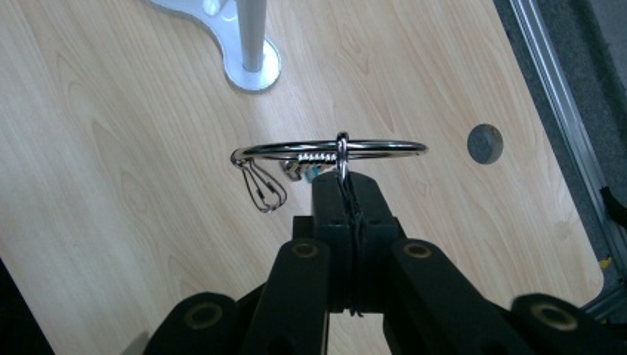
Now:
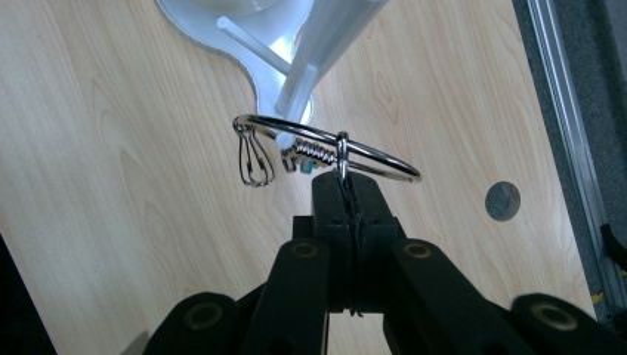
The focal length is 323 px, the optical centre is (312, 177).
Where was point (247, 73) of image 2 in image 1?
[211, 33]
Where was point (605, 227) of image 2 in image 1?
[605, 189]
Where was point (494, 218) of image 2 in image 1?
[478, 161]
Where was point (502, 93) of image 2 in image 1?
[471, 36]
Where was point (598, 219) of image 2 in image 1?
[596, 182]
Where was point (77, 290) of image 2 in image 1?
[59, 265]
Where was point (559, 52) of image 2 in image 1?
[537, 20]
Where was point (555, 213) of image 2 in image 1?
[540, 152]
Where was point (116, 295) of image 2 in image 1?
[99, 267]
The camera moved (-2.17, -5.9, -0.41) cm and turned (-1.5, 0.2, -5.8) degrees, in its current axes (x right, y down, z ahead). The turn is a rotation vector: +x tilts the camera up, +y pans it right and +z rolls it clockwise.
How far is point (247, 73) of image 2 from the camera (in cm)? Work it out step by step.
Match in image 1: (211, 33)
Lens distortion: small
Corrected for the turn = (211, 33) rotated by (1.5, -0.2, 5.8) degrees = (224, 13)
Parallax in y = 13 − 73 = -60 px
Pixels from centre = 13 − 177 = -164 px
Depth = (focal length × move down − pixels from centre × move ahead) ÷ parallax = (323 × (-5.9) − (-164) × (-0.41)) ÷ (-60) = (-1905.7 − 67.24) ÷ (-60) = -1972.94 ÷ (-60) = 32.9 cm
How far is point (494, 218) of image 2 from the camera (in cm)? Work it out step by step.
Match in image 1: (478, 161)
Lens distortion: small
Corrected for the turn = (478, 161) rotated by (1.5, -0.2, 5.8) degrees = (478, 169)
Parallax in y = 169 − 218 = -49 px
Pixels from centre = 169 − 177 = -8 px
Depth = (focal length × move down − pixels from centre × move ahead) ÷ parallax = (323 × (-5.9) − (-8) × (-0.41)) ÷ (-49) = (-1905.7 − 3.28) ÷ (-49) = -1908.98 ÷ (-49) = 39.0 cm
